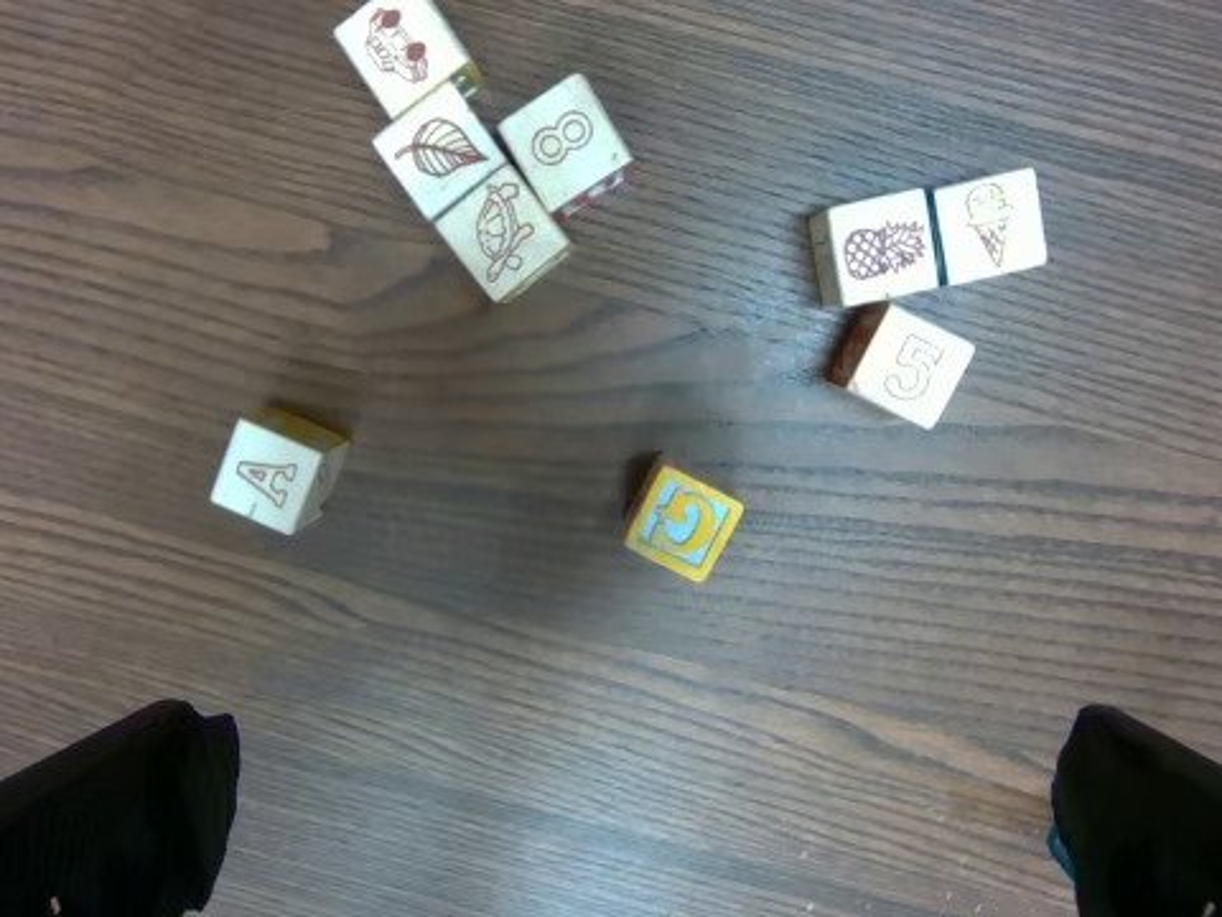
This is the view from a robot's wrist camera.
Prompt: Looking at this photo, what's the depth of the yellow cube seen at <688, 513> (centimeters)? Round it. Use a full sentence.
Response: Looking through the camera, the yellow cube seen at <688, 513> is about 27 centimeters away.

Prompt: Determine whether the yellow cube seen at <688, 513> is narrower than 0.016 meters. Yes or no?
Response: No.

